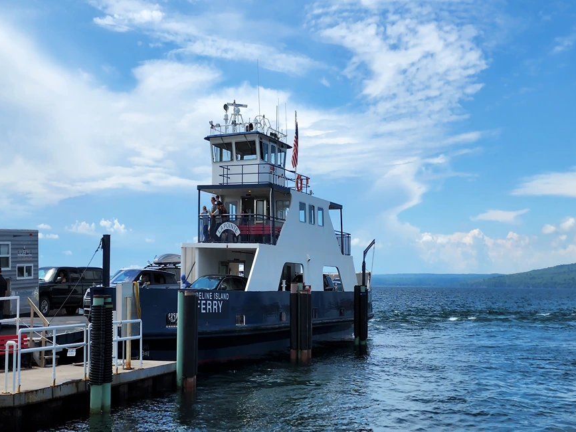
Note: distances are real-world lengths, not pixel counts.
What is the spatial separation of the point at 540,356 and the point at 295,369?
31.9 ft

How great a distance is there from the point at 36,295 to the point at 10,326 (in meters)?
3.12

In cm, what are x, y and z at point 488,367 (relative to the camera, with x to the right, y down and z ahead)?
(614, 463, 1877)

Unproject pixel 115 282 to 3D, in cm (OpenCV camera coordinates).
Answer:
(-504, 193, 1779)

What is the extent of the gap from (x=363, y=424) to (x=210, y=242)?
8641 millimetres

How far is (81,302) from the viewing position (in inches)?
774

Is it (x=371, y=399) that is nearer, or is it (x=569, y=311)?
(x=371, y=399)

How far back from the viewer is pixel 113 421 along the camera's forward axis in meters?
10.5

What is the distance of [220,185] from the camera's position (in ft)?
63.6

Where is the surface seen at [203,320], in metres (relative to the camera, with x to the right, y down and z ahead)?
(-2.09, 2.58, 15.10)

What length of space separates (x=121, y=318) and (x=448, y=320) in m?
30.6

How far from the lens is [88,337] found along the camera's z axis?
1160cm

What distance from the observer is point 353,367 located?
17809 millimetres

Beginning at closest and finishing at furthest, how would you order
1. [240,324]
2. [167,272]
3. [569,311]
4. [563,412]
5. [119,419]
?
[119,419], [563,412], [240,324], [167,272], [569,311]

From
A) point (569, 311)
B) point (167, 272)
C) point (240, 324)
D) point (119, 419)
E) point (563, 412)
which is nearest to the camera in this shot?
point (119, 419)

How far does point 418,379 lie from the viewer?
16.3 metres

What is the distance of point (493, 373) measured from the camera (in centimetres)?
1757

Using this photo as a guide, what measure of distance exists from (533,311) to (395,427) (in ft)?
150

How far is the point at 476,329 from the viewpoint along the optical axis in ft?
106

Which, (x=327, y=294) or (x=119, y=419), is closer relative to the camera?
(x=119, y=419)

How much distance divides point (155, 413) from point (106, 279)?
3.38 meters

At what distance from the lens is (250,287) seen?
17284mm
